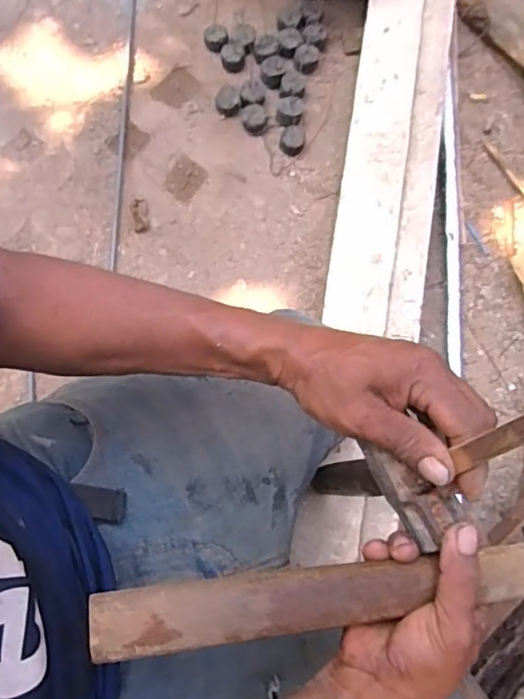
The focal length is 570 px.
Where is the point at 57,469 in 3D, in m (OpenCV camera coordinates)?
(-0.161, 0.095, 0.430)

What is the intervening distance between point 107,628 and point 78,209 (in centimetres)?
63.4

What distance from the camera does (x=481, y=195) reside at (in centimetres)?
85.6

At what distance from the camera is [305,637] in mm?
444

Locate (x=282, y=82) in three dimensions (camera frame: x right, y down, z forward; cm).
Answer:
(2.4, -37.9, 87.0)

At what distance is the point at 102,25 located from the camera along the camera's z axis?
896mm

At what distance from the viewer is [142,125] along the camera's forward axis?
85.0cm

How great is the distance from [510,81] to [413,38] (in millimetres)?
178

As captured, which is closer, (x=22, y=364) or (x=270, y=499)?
(x=22, y=364)

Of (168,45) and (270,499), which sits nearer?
(270,499)

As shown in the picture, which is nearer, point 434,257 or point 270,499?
point 270,499

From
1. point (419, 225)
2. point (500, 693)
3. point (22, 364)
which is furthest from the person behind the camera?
point (419, 225)

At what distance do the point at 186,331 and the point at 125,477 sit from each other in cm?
15.8

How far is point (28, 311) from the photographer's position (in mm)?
348

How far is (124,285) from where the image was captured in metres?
0.37

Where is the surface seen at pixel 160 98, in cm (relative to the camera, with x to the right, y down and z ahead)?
(-15.3, -36.0, 86.5)

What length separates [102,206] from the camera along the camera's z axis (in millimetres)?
813

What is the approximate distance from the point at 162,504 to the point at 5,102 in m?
0.70

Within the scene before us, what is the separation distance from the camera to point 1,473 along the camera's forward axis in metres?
0.38

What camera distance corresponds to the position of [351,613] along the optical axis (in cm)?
34.1

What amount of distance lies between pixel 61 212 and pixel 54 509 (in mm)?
520

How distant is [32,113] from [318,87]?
16.47 inches

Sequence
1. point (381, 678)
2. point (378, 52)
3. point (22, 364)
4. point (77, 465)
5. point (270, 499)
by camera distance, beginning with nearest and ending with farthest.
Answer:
point (381, 678), point (22, 364), point (77, 465), point (270, 499), point (378, 52)
